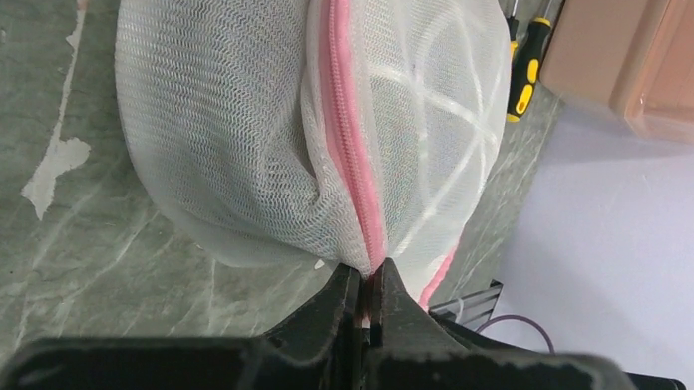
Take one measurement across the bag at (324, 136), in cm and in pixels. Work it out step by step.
Real size ≈ 13.9 cm
Edge pixels: (126, 136), (501, 136)
Size in pixels = 501 - 126 = 375 px
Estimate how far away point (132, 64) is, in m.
0.13
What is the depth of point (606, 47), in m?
0.44
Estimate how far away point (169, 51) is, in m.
0.12
